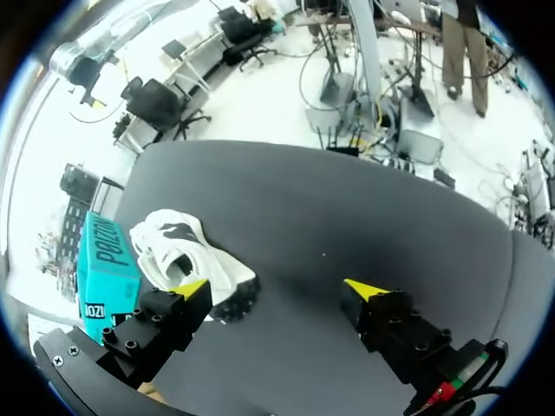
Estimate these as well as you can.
Relative to the camera, the spot at x=274, y=78 sits at a depth of 171.5 centimetres.
Looking at the spot at x=329, y=98 and the spot at x=137, y=251, the camera sits closer to the spot at x=137, y=251.
The spot at x=158, y=124 has a depth from the camera of 151.9 centimetres.
Along the optical axis, the spot at x=358, y=113 is offset behind the spot at x=360, y=172 by 64.0 centimetres.
